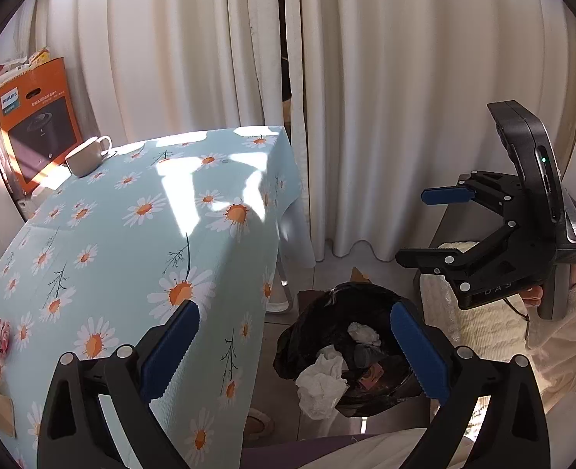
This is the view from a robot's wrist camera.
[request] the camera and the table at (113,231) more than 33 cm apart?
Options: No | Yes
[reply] No
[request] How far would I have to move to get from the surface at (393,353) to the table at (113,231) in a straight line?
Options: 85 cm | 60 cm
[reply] 60 cm
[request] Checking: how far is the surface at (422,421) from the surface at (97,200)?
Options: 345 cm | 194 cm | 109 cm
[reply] 109 cm
